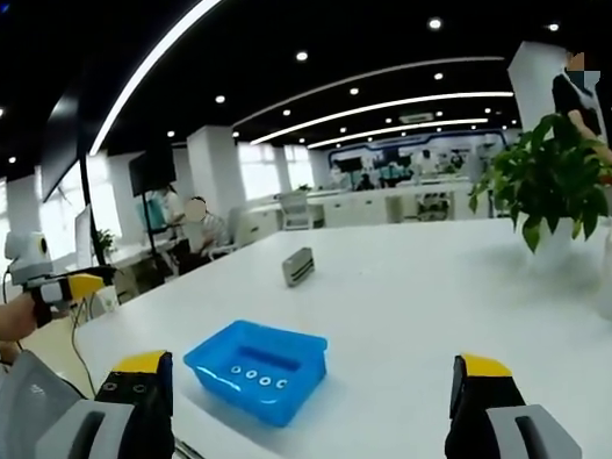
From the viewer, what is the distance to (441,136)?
448.8cm

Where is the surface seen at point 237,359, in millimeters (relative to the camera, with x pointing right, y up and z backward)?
(-108, -201, -332)

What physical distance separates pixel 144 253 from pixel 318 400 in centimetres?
219.1

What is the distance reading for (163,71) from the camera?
2.156 meters

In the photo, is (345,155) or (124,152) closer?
(124,152)

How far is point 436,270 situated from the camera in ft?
1.708

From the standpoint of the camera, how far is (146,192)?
177.2cm

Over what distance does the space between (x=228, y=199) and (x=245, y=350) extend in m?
4.106

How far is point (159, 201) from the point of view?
5.800ft

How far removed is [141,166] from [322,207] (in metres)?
2.193

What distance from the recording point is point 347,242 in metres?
0.927

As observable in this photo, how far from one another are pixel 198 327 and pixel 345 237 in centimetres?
70.5

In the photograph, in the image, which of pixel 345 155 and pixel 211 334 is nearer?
pixel 211 334

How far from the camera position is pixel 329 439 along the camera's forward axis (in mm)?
178

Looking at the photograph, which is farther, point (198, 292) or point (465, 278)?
point (198, 292)

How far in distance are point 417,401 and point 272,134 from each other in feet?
19.043

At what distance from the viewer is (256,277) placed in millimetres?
724

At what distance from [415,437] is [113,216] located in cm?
471.2

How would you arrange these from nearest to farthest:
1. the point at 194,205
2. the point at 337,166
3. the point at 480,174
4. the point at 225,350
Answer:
the point at 225,350, the point at 194,205, the point at 480,174, the point at 337,166

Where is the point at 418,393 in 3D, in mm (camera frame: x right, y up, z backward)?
(128, -185, -211)

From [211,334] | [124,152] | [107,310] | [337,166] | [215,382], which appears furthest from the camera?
[337,166]

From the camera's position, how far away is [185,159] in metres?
4.540

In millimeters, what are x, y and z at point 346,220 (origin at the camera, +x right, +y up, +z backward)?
(483, 111, -2889)
